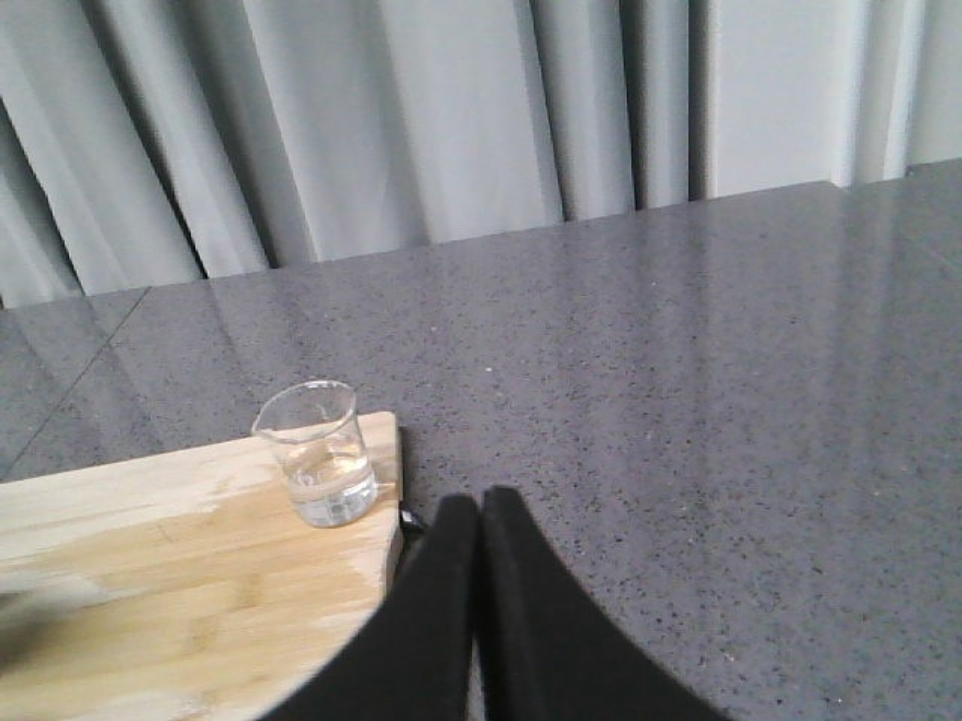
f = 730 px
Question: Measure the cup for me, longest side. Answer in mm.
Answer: 76 millimeters

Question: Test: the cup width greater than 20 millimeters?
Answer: yes

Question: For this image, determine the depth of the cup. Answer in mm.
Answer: 372 millimeters

